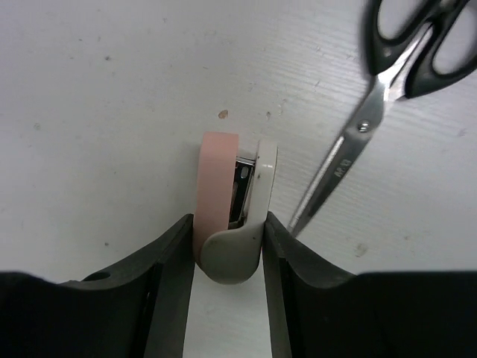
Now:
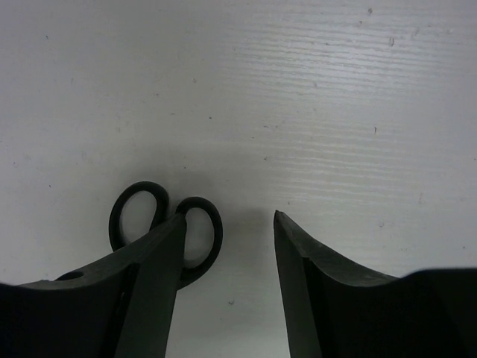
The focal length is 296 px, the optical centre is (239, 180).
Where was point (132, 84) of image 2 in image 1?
out of view
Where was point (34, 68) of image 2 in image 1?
out of view
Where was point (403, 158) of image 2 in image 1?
out of view
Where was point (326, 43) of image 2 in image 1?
out of view
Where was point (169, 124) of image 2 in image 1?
out of view
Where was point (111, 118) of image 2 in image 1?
out of view
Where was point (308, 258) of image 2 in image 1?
on the gripper
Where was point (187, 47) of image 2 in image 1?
out of view
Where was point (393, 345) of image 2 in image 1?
on the gripper
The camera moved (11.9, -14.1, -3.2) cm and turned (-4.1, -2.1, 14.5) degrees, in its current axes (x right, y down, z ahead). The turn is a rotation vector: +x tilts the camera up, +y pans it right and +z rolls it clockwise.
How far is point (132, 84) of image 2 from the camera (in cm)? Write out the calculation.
Same point in image 1: out of view, so can't triangulate
Depth ≈ 15.7 cm
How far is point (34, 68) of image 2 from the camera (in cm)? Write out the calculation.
Same point in image 1: out of view, so can't triangulate
Depth ≈ 15.6 cm
